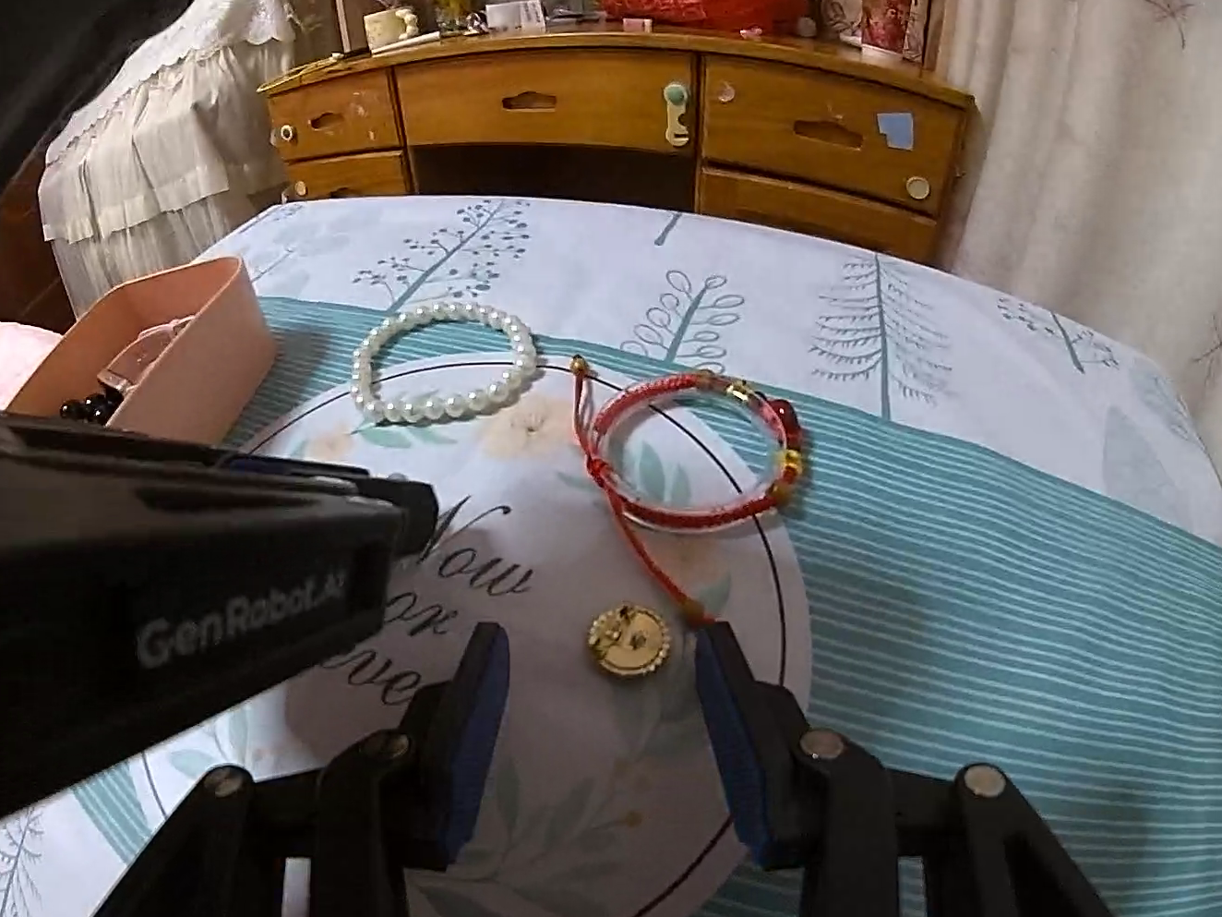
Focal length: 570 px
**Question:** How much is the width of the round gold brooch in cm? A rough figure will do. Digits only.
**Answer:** 2

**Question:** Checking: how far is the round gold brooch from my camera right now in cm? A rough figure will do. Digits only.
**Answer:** 13

